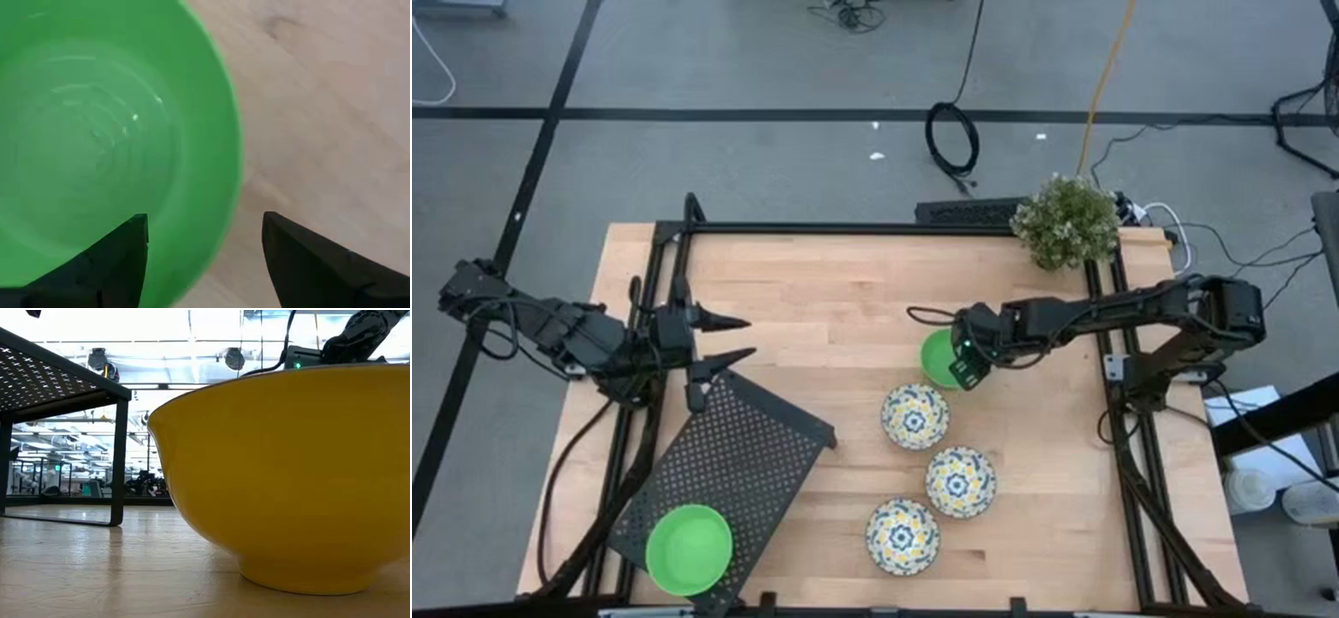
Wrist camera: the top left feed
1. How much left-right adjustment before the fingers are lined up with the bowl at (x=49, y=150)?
left 0.063 m
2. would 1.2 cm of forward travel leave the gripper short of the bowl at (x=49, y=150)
yes
